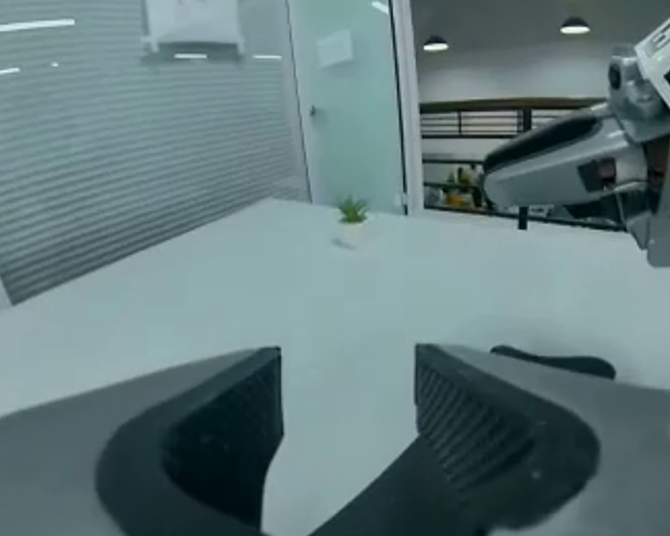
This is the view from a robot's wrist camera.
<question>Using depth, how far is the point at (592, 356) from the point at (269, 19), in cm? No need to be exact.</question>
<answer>125 centimeters</answer>
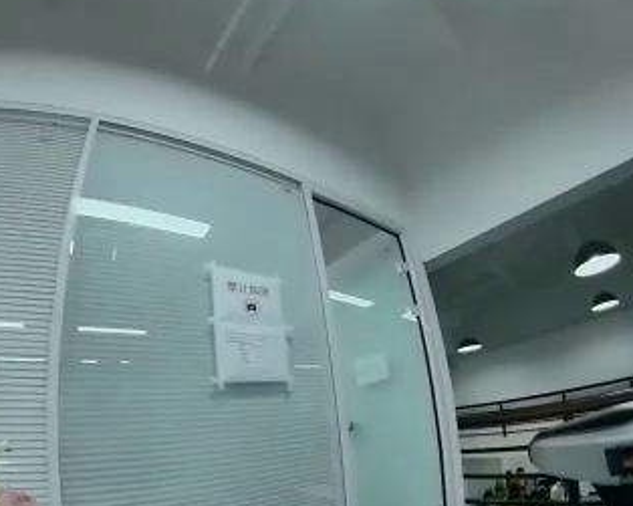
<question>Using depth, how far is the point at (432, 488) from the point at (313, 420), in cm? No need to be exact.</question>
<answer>117 centimeters</answer>
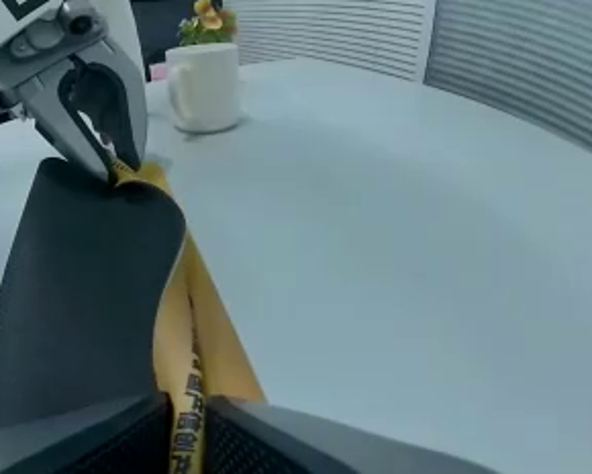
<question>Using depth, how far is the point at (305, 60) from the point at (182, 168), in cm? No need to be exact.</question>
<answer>70 centimeters</answer>
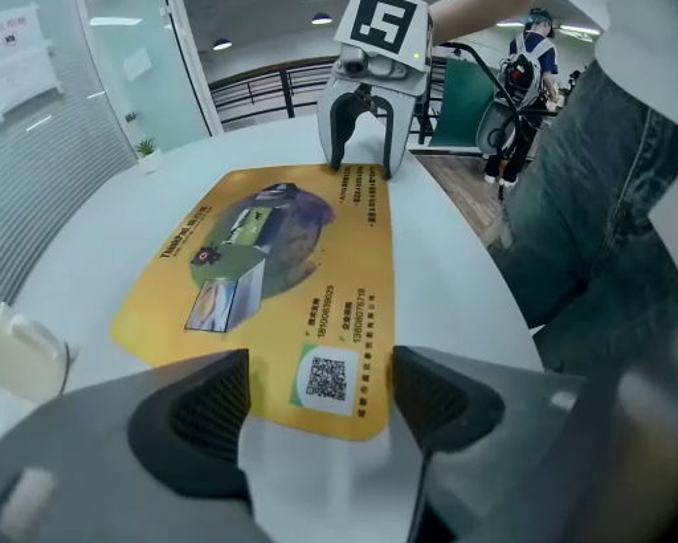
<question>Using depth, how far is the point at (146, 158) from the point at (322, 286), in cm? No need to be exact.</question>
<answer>57 centimeters</answer>
